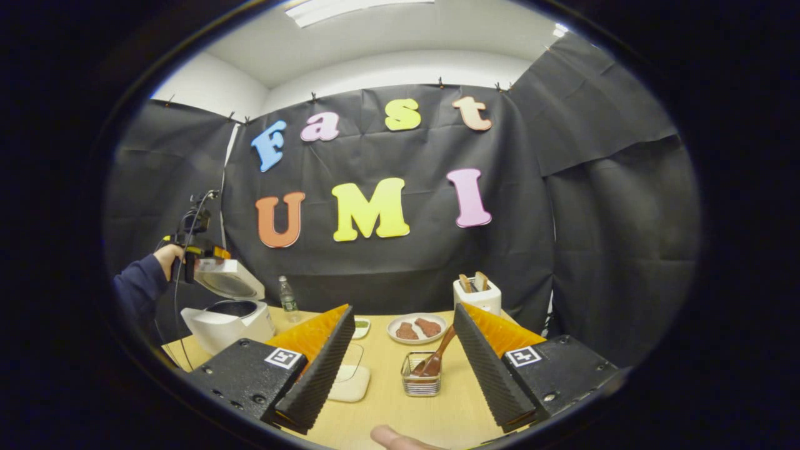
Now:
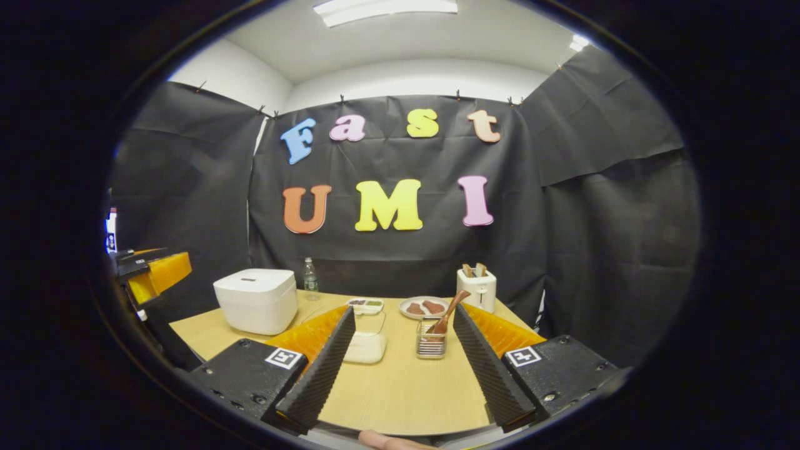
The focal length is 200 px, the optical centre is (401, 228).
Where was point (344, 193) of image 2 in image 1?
[319, 199]
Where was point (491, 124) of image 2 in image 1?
[480, 110]
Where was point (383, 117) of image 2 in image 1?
[358, 112]
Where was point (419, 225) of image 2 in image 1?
[405, 230]
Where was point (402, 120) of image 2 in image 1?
[380, 113]
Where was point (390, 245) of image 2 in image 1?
[375, 255]
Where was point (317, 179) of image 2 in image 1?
[289, 186]
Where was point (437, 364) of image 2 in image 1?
[429, 402]
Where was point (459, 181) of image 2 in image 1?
[448, 176]
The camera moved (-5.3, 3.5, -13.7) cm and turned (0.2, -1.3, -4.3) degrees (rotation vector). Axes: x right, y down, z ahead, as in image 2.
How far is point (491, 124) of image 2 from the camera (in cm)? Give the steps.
In image 1: (480, 110)
Lens distortion: too large to triangulate
Estimated depth ≈ 104.6 cm
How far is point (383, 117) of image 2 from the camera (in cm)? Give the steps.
In image 1: (358, 112)
Lens distortion: too large to triangulate
Estimated depth ≈ 109.7 cm
